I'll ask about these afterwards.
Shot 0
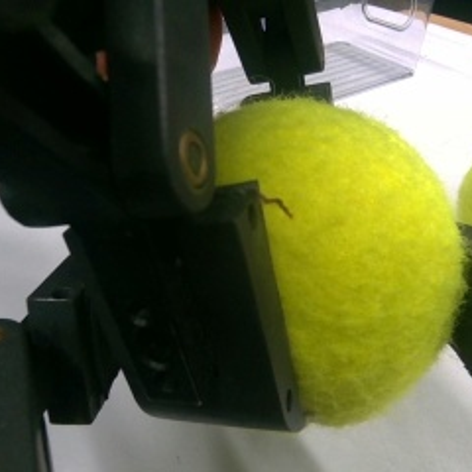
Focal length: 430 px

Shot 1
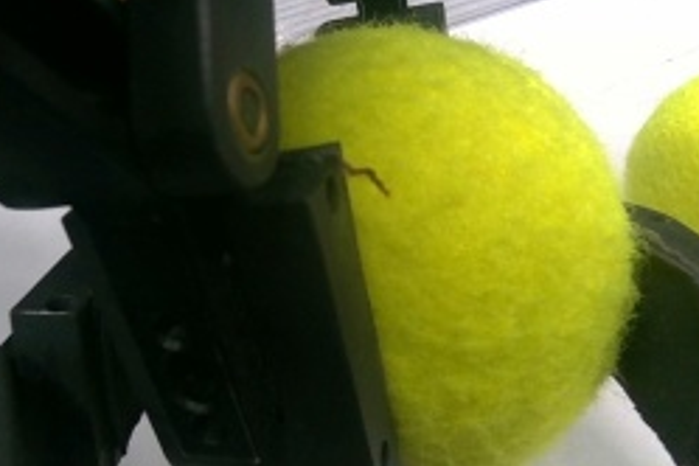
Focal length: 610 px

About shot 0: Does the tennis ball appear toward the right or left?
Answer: Right
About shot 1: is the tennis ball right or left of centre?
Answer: Right
